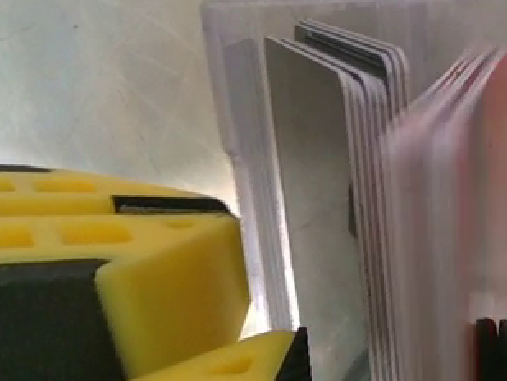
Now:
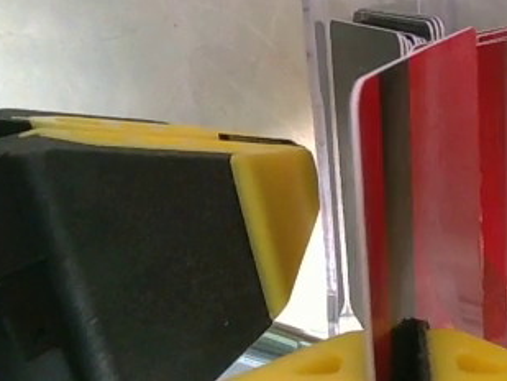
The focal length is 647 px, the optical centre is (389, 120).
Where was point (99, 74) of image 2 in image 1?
out of view
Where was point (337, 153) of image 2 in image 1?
[282, 194]
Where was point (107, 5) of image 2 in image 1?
out of view
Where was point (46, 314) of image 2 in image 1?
out of view
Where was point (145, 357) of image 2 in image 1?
out of view
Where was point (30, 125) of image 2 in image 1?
out of view
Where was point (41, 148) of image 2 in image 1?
out of view
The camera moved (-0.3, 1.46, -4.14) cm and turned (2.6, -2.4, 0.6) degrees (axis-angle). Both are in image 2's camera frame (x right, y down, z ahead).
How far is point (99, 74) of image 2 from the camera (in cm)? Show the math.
Same point in image 1: out of view, so can't triangulate
Depth ≈ 21.2 cm
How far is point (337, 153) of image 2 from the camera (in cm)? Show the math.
Same point in image 1: (282, 194)
Lens distortion: small
With the camera's turn undone = (282, 194) rotated by (-2.6, 2.4, -0.6) degrees = (310, 224)
Parallax in y = 224 - 153 = 71 px
Pixels from centre = 224 - 120 = 104 px
Depth = (focal length × move down - pixels from centre × move ahead) / parallax = (647 × 1.46 - 104 × (-4.14)) / 71 = (944.62 - (-430.56)) / 71 = 1375.18 / 71 = 19.4 cm
